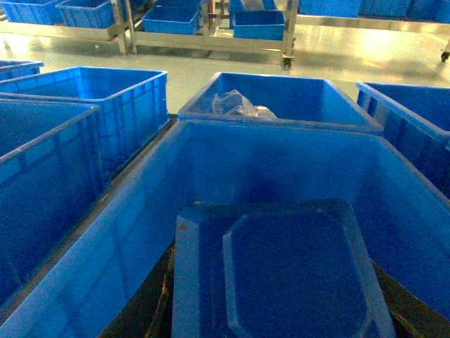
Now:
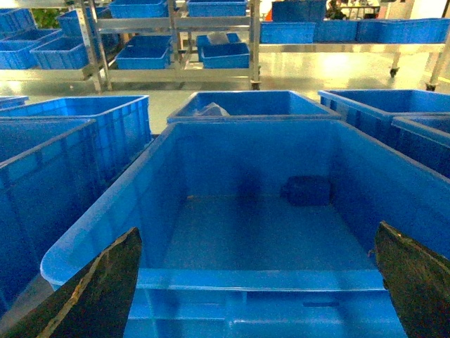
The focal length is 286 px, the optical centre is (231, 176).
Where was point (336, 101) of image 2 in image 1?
[377, 100]
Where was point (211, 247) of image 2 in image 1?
hidden
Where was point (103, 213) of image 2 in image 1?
[53, 296]
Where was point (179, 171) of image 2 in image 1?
[186, 178]
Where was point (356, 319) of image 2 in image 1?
out of view
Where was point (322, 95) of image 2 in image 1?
[361, 88]
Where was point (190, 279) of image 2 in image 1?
out of view
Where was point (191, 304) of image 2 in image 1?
out of view
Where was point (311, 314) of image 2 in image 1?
out of view
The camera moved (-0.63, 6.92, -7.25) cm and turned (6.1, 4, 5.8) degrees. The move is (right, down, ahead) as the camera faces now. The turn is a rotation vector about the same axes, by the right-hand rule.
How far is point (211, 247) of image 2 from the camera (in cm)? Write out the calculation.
Match in image 1: hidden, so can't triangulate
Depth ≈ 44.4 cm
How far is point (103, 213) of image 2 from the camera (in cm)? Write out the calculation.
Match in image 1: (53, 296)
Lens distortion: small
With the camera's turn undone = (53, 296) rotated by (-6.1, -4, -5.8) degrees = (29, 361)
Disparity in y = 361 − 213 = 148 px
Pixels from centre = 361 − 176 = 185 px
Depth = (focal length × move down − pixels from centre × move ahead) ÷ disparity = (286 × 6.92 − 185 × (-7.25)) ÷ 148 = (1979.12 − (-1341.25)) ÷ 148 = 3320.37 ÷ 148 = 22.4 cm
